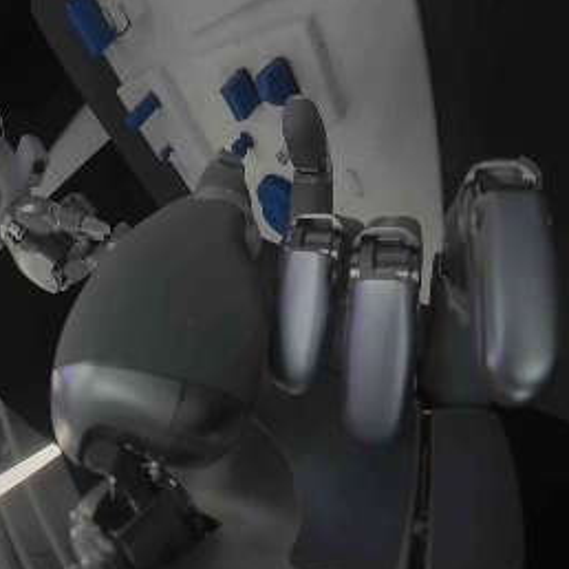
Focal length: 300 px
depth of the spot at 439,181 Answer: About 152 mm from the camera.
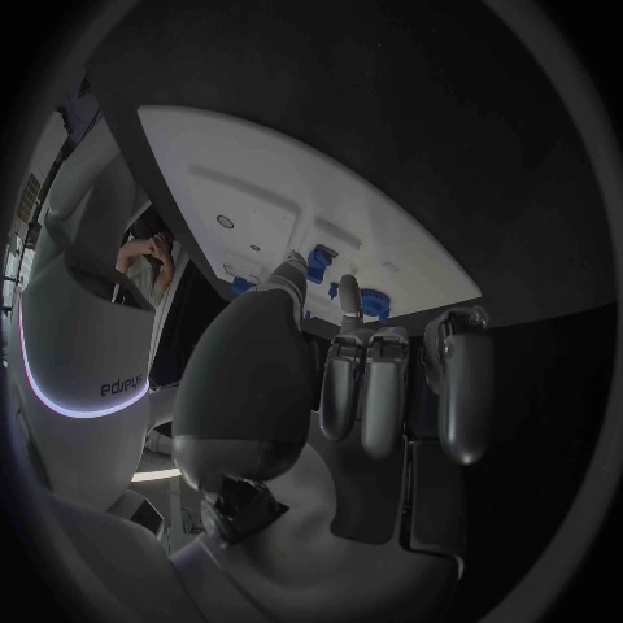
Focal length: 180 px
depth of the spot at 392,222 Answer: About 132 mm from the camera.
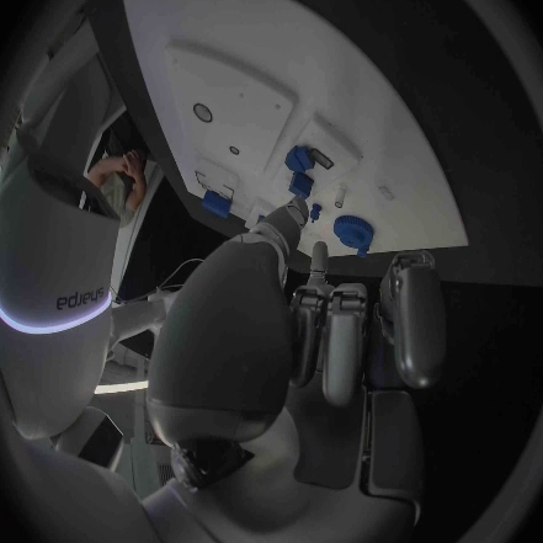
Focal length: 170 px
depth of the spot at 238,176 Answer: About 236 mm from the camera.
